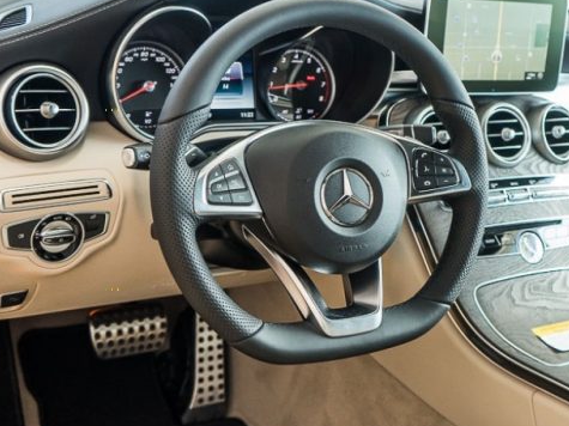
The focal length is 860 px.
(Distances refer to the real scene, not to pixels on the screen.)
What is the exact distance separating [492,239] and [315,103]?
0.42m

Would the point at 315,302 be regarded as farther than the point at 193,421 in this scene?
No

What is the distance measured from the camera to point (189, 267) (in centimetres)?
104

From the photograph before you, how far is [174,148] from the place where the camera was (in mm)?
1045

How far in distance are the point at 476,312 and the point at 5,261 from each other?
0.78 meters

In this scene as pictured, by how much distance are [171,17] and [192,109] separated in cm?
38

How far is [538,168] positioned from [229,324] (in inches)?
35.9

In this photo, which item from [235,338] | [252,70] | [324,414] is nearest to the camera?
[235,338]

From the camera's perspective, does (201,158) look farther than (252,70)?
No

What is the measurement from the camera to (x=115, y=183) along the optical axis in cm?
138

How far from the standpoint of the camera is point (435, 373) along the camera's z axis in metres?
1.52

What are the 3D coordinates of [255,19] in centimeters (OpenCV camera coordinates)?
(-4, -24, 109)

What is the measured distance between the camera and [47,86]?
132cm

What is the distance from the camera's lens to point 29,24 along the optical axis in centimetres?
131

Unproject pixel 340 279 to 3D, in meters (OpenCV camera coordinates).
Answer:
(0.11, 0.12, 1.61)

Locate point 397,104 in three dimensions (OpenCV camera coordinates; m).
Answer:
(0.21, -0.20, 1.61)

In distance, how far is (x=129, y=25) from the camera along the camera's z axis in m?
1.33

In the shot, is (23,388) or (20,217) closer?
(20,217)

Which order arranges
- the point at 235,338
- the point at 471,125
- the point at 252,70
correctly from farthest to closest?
the point at 252,70
the point at 471,125
the point at 235,338

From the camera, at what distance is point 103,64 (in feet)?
4.45

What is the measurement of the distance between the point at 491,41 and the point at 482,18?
0.16 feet

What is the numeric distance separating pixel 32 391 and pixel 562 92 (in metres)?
1.36

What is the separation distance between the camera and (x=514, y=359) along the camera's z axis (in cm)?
139
